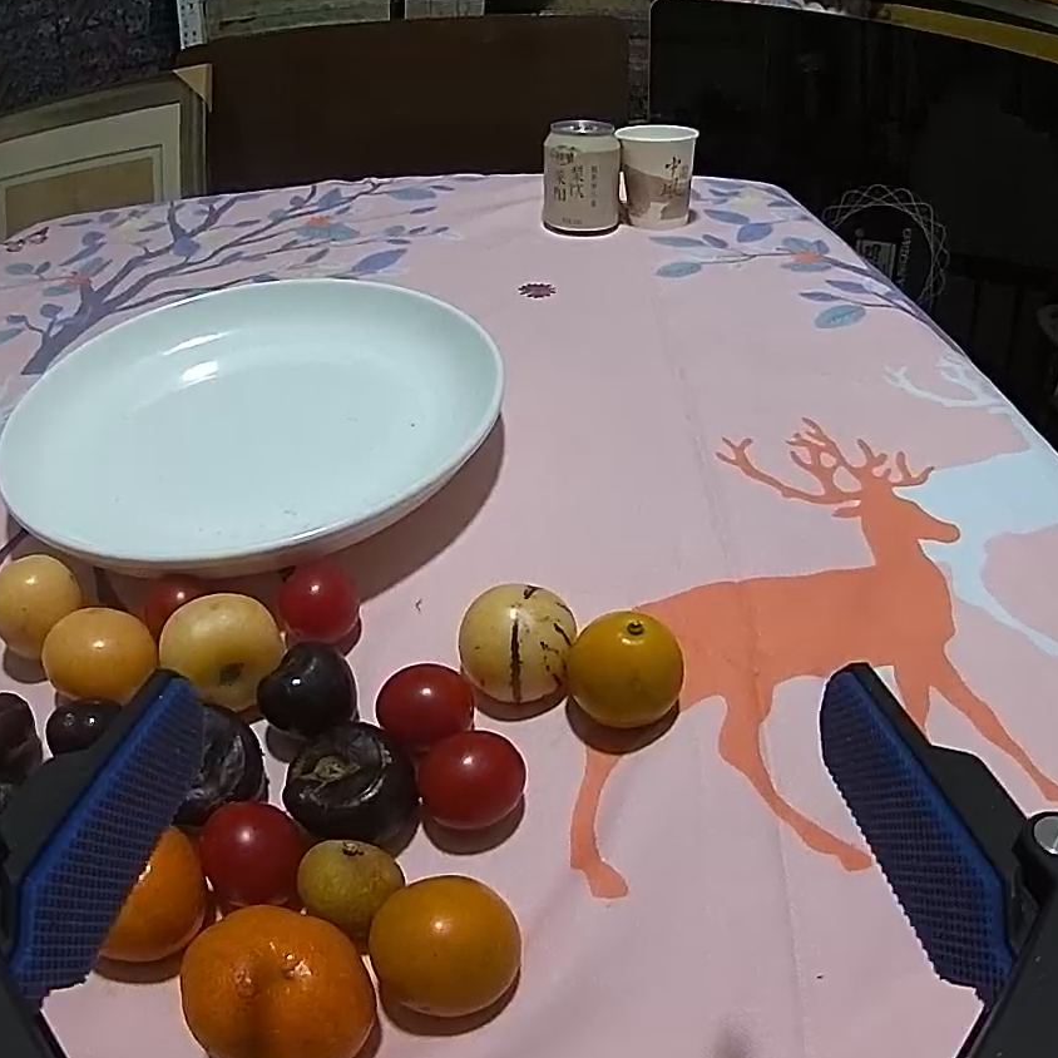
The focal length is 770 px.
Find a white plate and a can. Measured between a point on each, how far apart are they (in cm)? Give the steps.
White plate: pixel (256, 425), depth ≈ 38.3 cm
Can: pixel (583, 154), depth ≈ 59.5 cm
Gap in the image plane ≈ 29.8 cm
Depth gap = 59.5 − 38.3 = 21.2 cm
Total distance = √(gap in the image plane² + depth gap²) = √(29.8² + 21.2²) = 36.6 cm
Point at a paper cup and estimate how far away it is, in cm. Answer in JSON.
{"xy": [659, 154], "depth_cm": 60.4}
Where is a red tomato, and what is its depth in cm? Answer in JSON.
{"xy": [471, 776], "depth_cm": 20.2}
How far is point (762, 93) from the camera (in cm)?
125.4
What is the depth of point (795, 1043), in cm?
14.7
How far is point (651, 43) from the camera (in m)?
1.23
